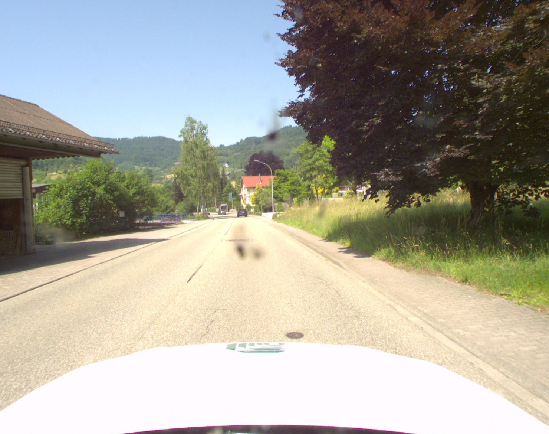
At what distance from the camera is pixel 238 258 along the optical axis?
11076mm

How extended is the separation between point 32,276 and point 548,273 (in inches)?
427

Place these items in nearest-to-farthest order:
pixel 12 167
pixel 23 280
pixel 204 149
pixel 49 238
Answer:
pixel 23 280 → pixel 12 167 → pixel 49 238 → pixel 204 149

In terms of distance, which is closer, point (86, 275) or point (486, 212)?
point (86, 275)

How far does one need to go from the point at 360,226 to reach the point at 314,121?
13.8 feet

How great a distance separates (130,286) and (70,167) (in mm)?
24911

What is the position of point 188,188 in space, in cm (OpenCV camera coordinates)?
(-1433, -470, 5854)

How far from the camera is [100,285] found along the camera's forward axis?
7.61 metres

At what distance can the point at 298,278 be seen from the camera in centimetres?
783

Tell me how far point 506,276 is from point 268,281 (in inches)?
161

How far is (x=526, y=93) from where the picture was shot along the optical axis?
6219 millimetres

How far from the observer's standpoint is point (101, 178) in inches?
1118

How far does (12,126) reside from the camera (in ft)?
39.0

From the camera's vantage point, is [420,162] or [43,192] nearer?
[420,162]

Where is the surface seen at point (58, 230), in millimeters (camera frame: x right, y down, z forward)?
(-14288, 886, 22815)

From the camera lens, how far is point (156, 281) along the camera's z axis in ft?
25.3

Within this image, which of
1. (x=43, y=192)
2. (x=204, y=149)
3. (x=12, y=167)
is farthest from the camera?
(x=204, y=149)

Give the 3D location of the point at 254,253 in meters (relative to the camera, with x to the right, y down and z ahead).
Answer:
(-0.72, 1.20, 12.25)

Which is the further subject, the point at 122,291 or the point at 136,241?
the point at 136,241

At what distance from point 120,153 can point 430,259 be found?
14888 millimetres

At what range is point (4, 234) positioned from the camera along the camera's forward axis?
17.8 meters

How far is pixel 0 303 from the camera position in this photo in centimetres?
652

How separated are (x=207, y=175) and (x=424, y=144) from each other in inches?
2177
